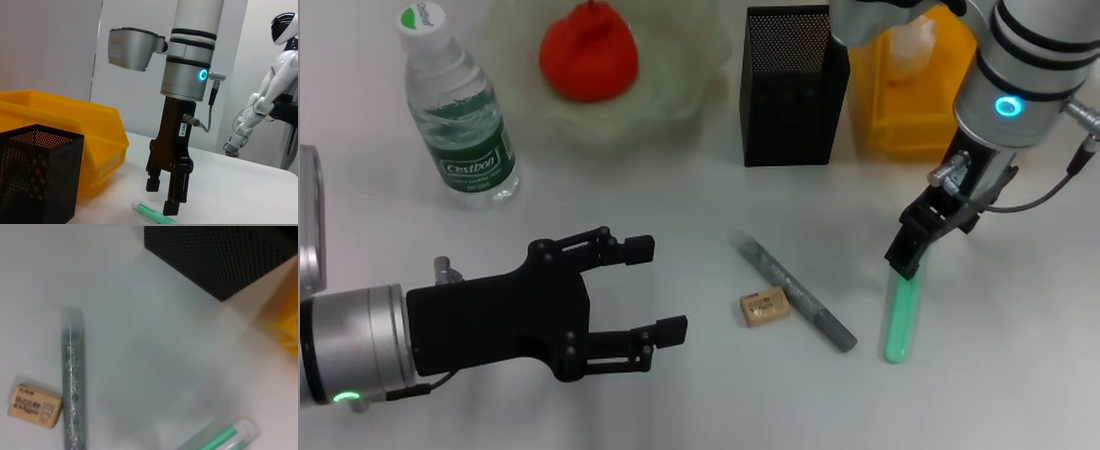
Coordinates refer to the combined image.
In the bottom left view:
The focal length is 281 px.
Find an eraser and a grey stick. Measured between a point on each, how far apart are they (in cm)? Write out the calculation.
Eraser: at (34, 405), depth ≈ 19.2 cm
Grey stick: at (73, 379), depth ≈ 19.4 cm
Gap across the image ≈ 3.1 cm
Depth gap = 19.4 - 19.2 = 0.2 cm
Distance = √(gap across the image² + depth gap²) = √(3.1² + 0.2²) = 3.1 cm
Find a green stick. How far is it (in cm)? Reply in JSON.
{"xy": [219, 437], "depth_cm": 19.5}
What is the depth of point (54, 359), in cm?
20.3
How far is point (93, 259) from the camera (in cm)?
20.6
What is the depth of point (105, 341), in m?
0.204
